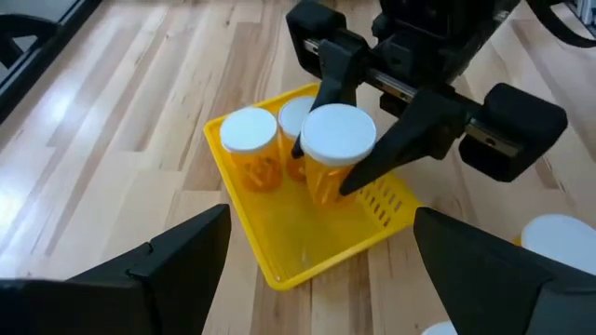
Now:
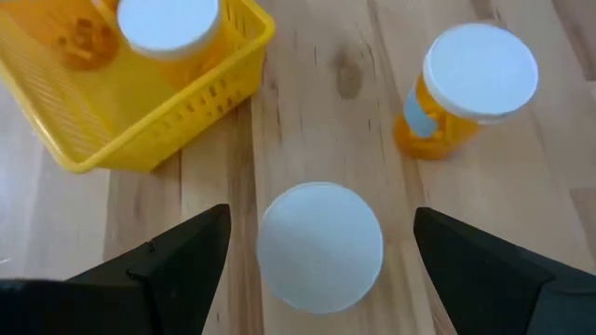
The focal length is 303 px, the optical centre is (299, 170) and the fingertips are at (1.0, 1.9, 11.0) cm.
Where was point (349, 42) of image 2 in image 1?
[442, 197]
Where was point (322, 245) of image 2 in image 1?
out of view
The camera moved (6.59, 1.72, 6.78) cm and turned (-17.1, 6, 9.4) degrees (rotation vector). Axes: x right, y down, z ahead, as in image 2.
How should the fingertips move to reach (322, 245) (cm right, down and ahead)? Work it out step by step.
Same point in image 1: out of view, so can't triangulate
Estimated depth ≈ 10.6 cm
Right of the camera = (x − centre x) × depth / focal length = (322 − 299) × 10.6 / 303 = 0.8 cm
Down from the camera = (y − centre y) × depth / focal length = (245 − 170) × 10.6 / 303 = 2.6 cm
Offset = (right, down, depth) − fingertips = (0.8, 2.6, 10.6) − (1.0, 1.9, 11.0) = (-0.2, 0.7, -0.4) cm
Would closing now pinch that exact spot? yes
